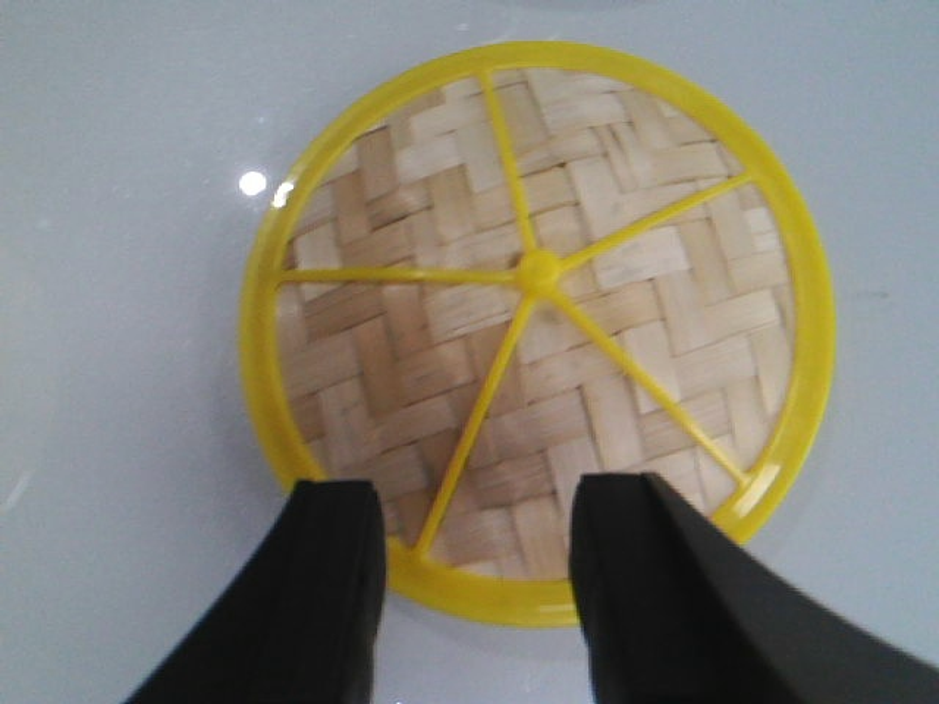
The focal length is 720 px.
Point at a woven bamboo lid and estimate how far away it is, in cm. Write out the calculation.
Position in the image: (530, 289)
Endpoints: (276, 342), (826, 281)
Span in pixels = sqrt((826 - 276)^2 + (342 - 281)^2) = 553 px
True span: about 20.2 cm
Distance = focal length * true span / span in pixels = 720 * 20.2 / 553 = 26.3 cm
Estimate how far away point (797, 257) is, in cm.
27.0
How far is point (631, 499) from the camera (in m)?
0.11
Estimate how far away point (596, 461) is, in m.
0.24
